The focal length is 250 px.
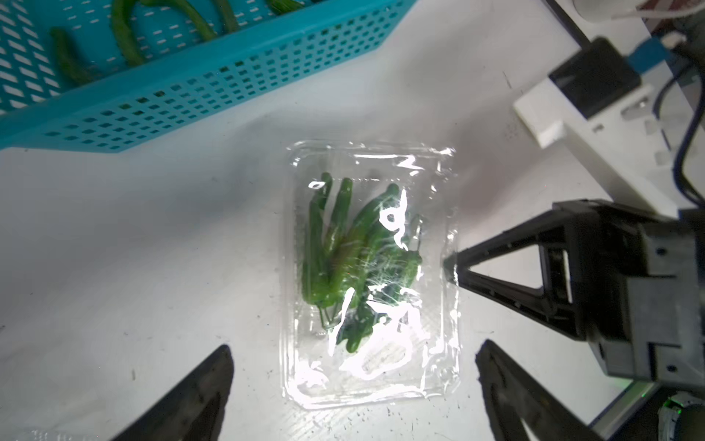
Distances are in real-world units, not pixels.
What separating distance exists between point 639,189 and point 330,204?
0.600ft

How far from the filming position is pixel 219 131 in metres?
0.23

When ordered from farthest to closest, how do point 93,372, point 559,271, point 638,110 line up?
point 93,372 > point 559,271 > point 638,110

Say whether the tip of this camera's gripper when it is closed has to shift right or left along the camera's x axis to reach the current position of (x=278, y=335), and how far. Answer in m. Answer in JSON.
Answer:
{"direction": "left", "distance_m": 0.065}

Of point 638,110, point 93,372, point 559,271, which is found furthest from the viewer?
point 93,372

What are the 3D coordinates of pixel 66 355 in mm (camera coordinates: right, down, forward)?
(-227, 104, 195)

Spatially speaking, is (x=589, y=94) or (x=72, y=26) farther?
(x=72, y=26)

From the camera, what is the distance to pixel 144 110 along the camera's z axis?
16.6 centimetres

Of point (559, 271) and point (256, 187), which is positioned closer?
point (559, 271)

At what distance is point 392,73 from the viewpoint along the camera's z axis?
254 millimetres

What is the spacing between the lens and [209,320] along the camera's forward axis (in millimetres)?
211

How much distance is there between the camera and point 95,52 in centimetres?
21.4

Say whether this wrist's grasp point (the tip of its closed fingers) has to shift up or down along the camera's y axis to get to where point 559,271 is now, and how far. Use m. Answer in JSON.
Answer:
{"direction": "up", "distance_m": 0.021}

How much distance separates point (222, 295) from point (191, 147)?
127 millimetres

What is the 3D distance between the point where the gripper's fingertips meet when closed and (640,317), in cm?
12.0

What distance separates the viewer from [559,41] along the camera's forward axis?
0.944ft

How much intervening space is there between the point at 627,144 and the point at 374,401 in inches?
9.62

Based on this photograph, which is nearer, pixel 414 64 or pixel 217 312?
pixel 217 312

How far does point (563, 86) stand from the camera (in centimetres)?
12.3

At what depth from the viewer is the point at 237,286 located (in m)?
0.22

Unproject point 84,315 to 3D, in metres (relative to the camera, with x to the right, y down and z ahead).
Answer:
(-0.217, 0.076, 0.199)

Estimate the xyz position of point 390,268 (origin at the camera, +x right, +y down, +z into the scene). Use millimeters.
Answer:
(33, 41, 207)

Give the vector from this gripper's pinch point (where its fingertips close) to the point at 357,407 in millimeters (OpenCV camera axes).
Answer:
(6, 112, 128)

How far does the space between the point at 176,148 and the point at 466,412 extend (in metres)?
0.35

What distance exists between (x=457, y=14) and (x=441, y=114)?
0.366 feet

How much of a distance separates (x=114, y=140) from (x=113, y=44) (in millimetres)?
99

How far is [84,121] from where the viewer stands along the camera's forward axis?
5.81 inches
